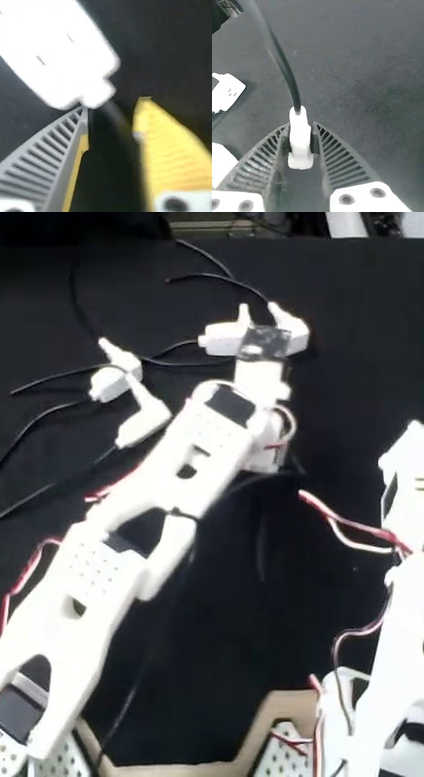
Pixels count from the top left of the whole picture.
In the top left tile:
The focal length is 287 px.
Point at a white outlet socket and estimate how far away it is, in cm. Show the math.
Position in the image: (40, 31)
Opposite edges: (11, 68), (82, 8)
Size in pixels = sqrt((82 - 11)^2 + (68 - 8)^2) = 93 px
Real size ≈ 2.8 cm
Distance from the camera = focal length * real size / size in pixels = 287 * 2.8 / 93 = 8.6 cm
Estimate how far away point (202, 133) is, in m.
0.11
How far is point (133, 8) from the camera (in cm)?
9.5
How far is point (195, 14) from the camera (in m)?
0.10
